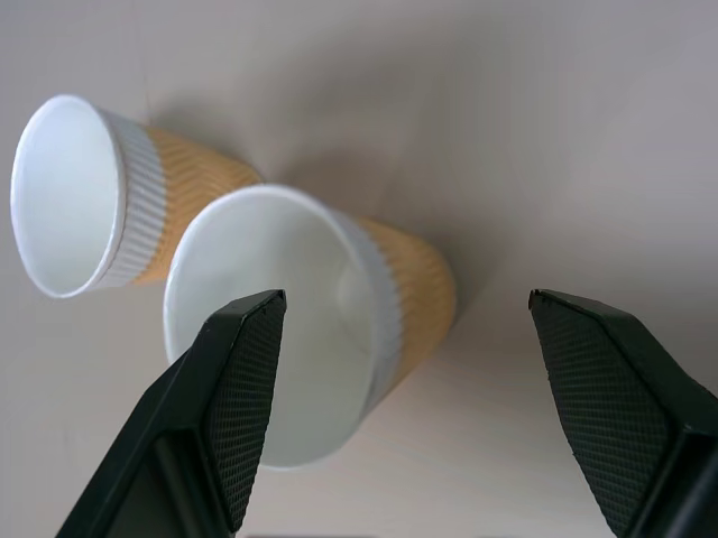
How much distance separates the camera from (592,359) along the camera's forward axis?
78 mm

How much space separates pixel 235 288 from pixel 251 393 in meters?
0.074

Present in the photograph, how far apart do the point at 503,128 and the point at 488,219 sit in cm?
3.4

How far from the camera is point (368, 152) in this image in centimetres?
19.5

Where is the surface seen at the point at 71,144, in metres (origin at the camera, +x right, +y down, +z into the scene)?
(-0.121, -0.053, 0.184)

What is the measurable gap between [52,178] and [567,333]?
0.665 ft

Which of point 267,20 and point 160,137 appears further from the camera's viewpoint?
point 267,20

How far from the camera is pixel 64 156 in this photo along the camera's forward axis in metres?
0.184

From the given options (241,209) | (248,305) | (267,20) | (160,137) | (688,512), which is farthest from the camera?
(267,20)

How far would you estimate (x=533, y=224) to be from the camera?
6.36 inches

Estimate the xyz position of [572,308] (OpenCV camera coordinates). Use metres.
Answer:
(0.042, 0.008, 0.087)

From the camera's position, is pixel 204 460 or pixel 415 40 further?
pixel 415 40

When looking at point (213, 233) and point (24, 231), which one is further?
point (24, 231)

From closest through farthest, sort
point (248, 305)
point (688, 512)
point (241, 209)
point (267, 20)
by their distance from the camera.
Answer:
point (688, 512) < point (248, 305) < point (241, 209) < point (267, 20)

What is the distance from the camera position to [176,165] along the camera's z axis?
0.168 metres

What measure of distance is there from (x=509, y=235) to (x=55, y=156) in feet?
0.617

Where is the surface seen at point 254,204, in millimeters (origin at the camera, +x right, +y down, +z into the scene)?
(-30, -19, 128)

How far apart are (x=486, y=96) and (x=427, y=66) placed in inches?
1.12

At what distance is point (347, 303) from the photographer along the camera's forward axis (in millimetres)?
194

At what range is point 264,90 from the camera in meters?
0.223

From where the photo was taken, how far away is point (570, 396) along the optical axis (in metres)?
0.087

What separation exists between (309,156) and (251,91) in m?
0.051

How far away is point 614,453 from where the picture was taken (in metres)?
0.072
